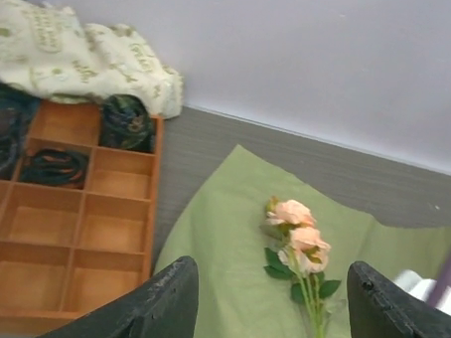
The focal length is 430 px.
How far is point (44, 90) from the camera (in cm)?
58.4
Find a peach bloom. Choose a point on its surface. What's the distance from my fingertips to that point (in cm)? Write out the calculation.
Where the fingertips would meet: pixel (270, 270), depth: about 14.9 cm
Peach bloom: pixel (288, 211), depth: about 61.9 cm
Ahead = object depth - fingertip depth = 61.9 - 14.9 = 47.0 cm
Right of the fingertips: about 1.8 cm
Down from the fingertips: about -2.8 cm
Straight-line distance = sqrt(ahead^2 + right^2 + down^2) = sqrt(47.0^2 + 1.8^2 + (-2.8)^2) = 47.1 cm
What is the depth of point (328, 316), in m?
0.605
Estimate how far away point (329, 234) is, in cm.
70.1
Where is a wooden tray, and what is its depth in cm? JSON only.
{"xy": [13, 254], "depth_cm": 50.0}
